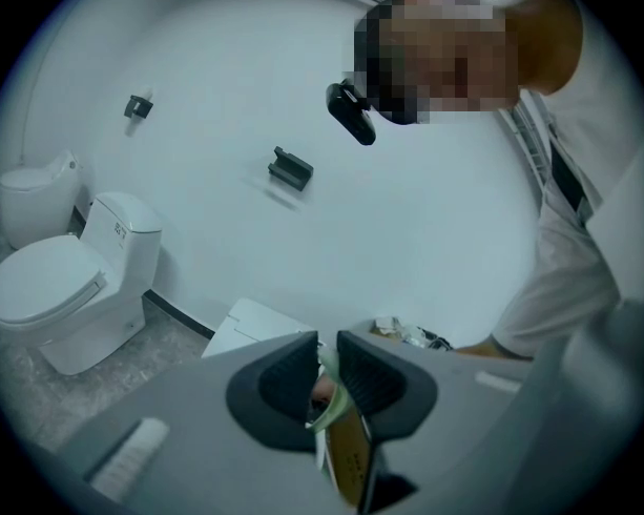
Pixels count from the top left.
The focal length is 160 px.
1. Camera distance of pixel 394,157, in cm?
65.5 cm.
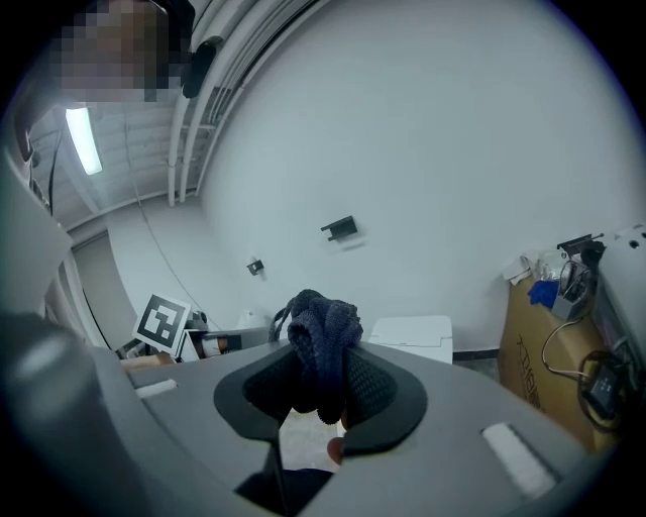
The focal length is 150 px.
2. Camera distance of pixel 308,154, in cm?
82.4 cm.
